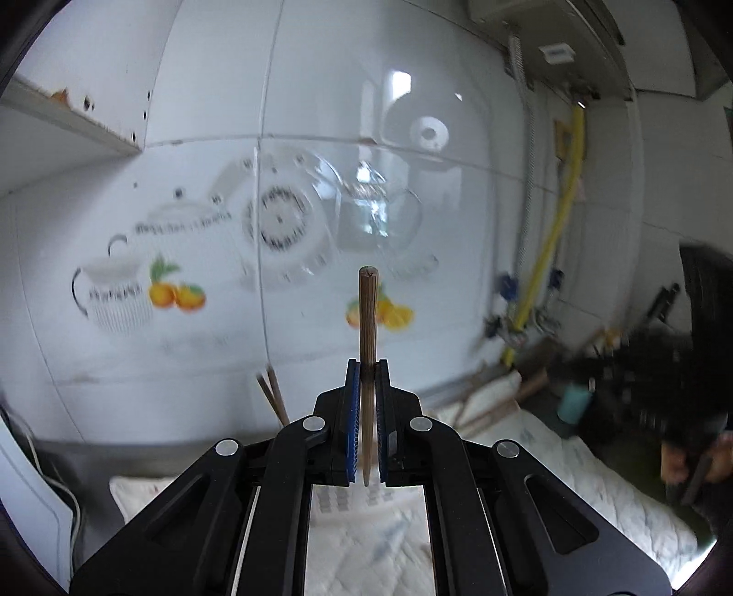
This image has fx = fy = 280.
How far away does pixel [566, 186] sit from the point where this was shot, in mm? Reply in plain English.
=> Pixel [566, 186] sits about 360 mm away.
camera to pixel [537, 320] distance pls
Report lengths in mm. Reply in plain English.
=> Estimated at 506 mm.
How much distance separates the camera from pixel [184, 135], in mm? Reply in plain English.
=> I'd estimate 196 mm.
